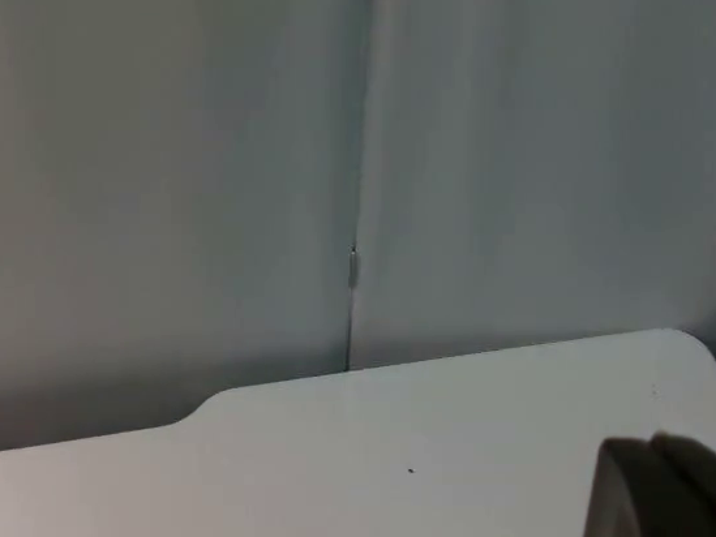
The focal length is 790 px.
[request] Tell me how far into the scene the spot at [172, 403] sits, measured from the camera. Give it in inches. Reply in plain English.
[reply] Estimated at 31.1 inches.
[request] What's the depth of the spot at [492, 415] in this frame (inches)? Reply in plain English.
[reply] 29.3 inches.
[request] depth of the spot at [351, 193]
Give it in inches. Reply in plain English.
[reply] Depth: 25.1 inches.
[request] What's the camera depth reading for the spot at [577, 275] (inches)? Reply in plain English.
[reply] Maybe 29.7 inches.
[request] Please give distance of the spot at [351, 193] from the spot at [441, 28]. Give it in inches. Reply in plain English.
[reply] It comes to 5.9 inches.
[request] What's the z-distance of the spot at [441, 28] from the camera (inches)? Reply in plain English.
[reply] Around 21.5 inches.
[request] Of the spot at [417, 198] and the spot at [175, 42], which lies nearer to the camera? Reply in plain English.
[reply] Pretty sure it's the spot at [175, 42].
